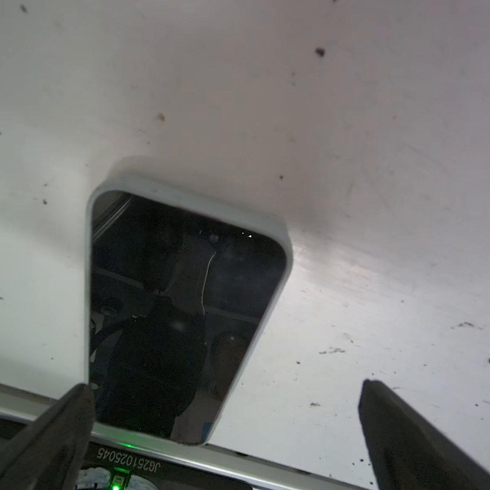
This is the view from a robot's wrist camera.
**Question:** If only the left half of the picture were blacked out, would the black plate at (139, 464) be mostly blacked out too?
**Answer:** yes

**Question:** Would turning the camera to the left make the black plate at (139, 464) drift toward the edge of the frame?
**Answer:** no

